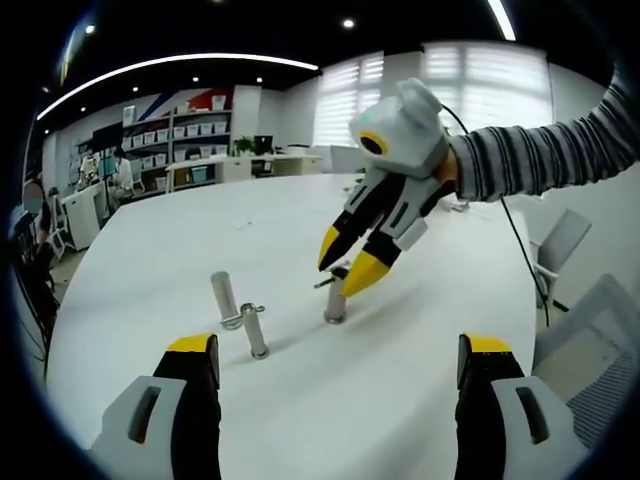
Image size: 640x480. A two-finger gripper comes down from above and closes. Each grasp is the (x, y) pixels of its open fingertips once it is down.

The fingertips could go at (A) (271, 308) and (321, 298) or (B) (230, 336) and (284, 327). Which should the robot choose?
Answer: B

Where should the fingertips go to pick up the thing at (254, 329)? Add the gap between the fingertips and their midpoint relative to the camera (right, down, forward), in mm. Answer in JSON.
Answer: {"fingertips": [[228, 336], [285, 325]], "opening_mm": 53, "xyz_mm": [-68, 76, 167]}

